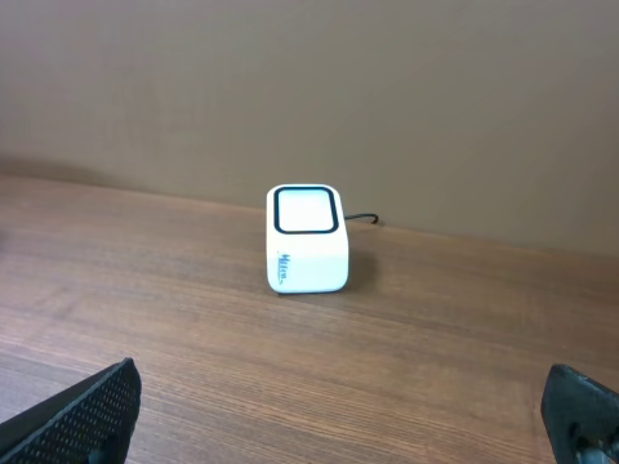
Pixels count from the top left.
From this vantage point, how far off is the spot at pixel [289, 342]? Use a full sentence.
Measured from the camera, the spot at pixel [289, 342] is 0.39 metres away.
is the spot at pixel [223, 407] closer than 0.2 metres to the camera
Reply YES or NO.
NO
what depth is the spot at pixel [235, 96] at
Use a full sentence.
From where the picture was taken, the spot at pixel [235, 96] is about 0.63 metres away.
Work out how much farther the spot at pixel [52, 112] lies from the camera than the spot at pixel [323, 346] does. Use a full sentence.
The extra depth of the spot at pixel [52, 112] over the spot at pixel [323, 346] is 0.37 metres.
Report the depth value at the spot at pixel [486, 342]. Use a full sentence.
The spot at pixel [486, 342] lies at roughly 0.39 metres from the camera.
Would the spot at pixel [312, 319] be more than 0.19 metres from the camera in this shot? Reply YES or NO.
YES
